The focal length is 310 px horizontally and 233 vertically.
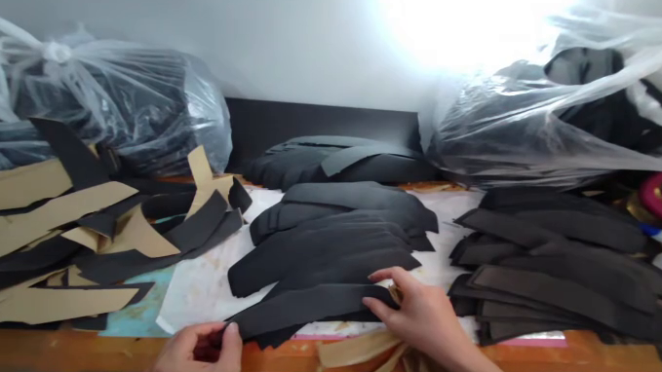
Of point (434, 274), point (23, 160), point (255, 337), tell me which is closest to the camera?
point (255, 337)

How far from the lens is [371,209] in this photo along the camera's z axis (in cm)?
42.9

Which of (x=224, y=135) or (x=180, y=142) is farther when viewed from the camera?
(x=224, y=135)

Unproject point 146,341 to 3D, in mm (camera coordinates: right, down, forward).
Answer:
(-202, 225, 314)

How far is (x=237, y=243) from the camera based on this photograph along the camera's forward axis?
411 mm

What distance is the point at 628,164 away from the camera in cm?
32.6

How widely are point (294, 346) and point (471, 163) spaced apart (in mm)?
383

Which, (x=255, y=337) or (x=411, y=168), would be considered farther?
(x=411, y=168)

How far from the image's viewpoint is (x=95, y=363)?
305 millimetres

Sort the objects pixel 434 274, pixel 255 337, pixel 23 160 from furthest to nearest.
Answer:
1. pixel 23 160
2. pixel 434 274
3. pixel 255 337

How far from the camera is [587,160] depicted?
339mm

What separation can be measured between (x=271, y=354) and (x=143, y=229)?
0.25m

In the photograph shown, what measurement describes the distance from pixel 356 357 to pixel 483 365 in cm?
12.8

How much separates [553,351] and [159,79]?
674 millimetres

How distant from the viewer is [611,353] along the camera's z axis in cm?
31.4

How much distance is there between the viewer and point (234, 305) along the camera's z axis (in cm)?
34.4

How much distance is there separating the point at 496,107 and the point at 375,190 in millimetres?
199

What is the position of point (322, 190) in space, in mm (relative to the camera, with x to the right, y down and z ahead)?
(-12, 10, 441)

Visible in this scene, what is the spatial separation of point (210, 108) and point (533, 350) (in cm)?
59.6

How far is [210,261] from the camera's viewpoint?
391 mm

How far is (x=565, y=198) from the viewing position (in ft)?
1.49

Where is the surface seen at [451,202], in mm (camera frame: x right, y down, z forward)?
(190, 35, 473)
